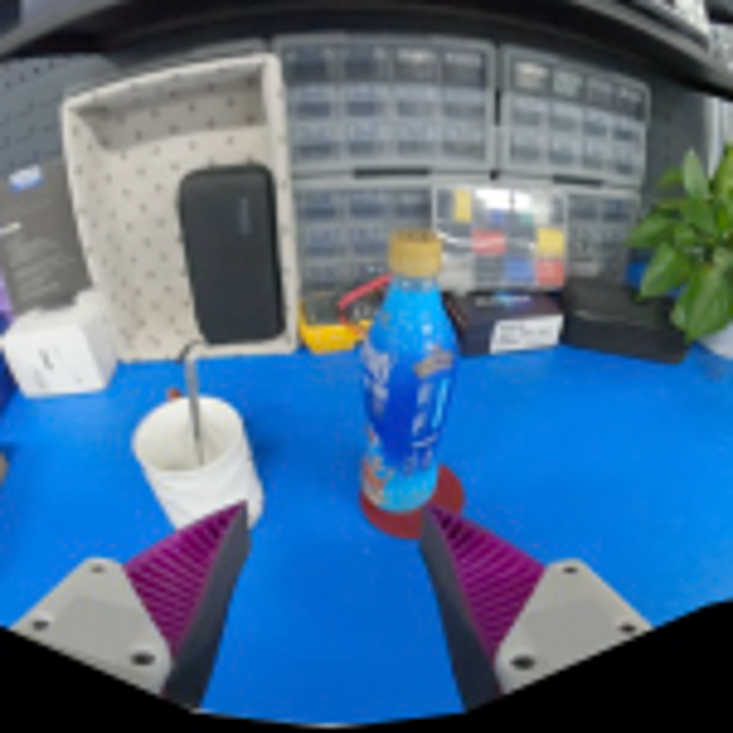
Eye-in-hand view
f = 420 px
Tell me how far into the scene the white cabinet at <138, 211> sits, measured from the camera.
A. 958 mm
B. 461 mm
C. 1990 mm
D. 4132 mm
B
Estimate the distance from the camera to the white cup at <196, 449>.
A. 592 mm
B. 313 mm
B
Where along the depth axis is the red coaster at <400, 521>, counting from the camera?
A. 326 mm
B. 154 mm
C. 689 mm
A
Which has the larger depth value, the blue table at <614, 458> or the spot at pixel <259, 356>?
A. the blue table at <614, 458>
B. the spot at pixel <259, 356>
B
The spot at pixel <512, 332> — depth?
A. 509 mm
B. 879 mm
C. 295 mm
D. 171 mm
A
If I drew a straight line from the blue table at <614, 458> to the white cabinet at <138, 211>, how long would it be?
A. 896 mm
B. 623 mm
C. 433 mm
D. 301 mm
B
Compute the depth of the spot at pixel <599, 356> in camera coordinates.
A. 719 mm
B. 511 mm
B
